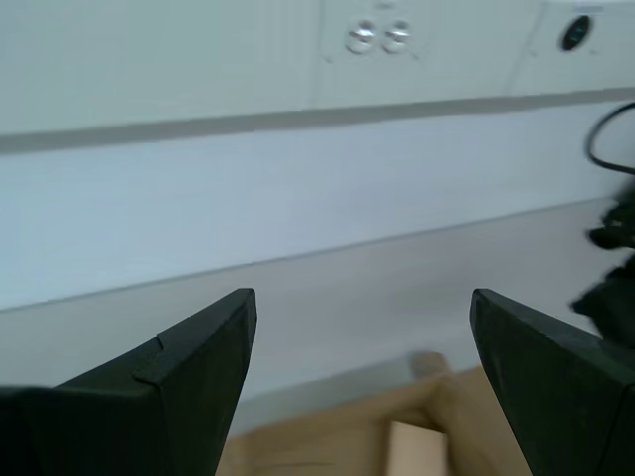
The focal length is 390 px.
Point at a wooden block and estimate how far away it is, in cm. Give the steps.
Position in the image: (418, 450)
Edges: (388, 448), (445, 448)
Span in pixels = 445 - 388 = 57 px
Actual span ~ 6.5 cm
Depth = focal length * actual span / span in pixels = 390 * 6.5 / 57 = 44.5 cm
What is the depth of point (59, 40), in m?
0.356
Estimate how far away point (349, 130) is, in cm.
54.6
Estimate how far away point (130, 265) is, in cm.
58.8
